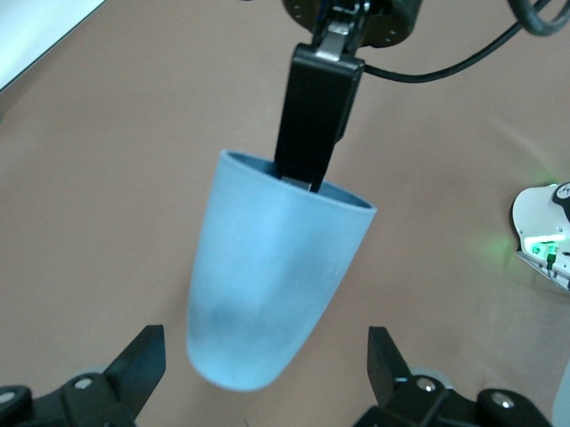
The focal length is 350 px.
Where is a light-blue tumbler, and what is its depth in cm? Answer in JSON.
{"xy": [278, 246], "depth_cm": 13.4}
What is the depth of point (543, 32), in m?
0.196
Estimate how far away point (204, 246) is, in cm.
15.3
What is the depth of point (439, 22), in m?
0.814
